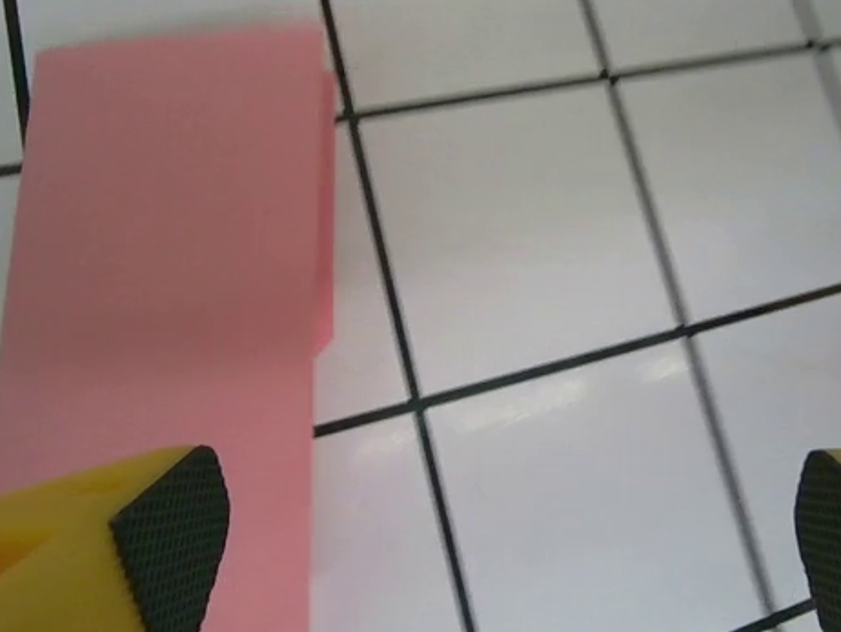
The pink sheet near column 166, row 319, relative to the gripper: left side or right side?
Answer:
That's left.
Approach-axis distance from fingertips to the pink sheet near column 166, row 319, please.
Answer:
Approximately 4.5 inches.
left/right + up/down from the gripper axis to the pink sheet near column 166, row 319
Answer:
Go 4.1 inches to the left and 2.1 inches down.
